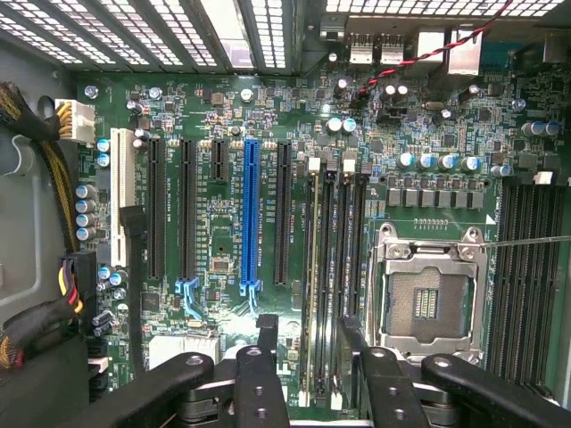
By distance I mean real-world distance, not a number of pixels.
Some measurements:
[request] How far is it from the point at [310, 277] over to the point at [240, 116]?
[reply] 0.115 m
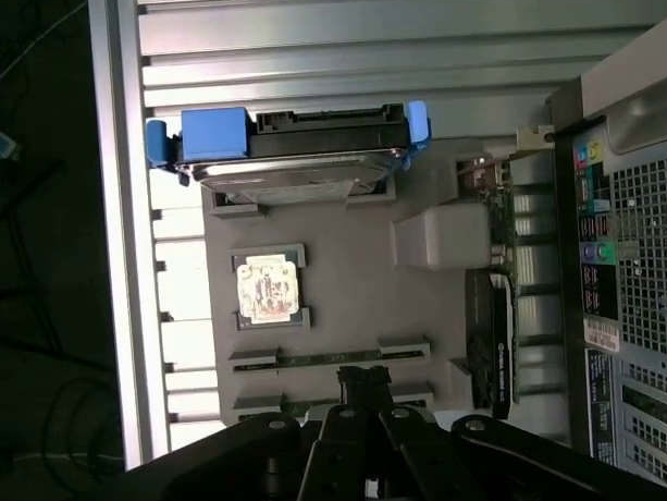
[request] How far is it from the CPU at pixel [268, 292] over to the point at [14, 259]?
[reply] 1.146 m
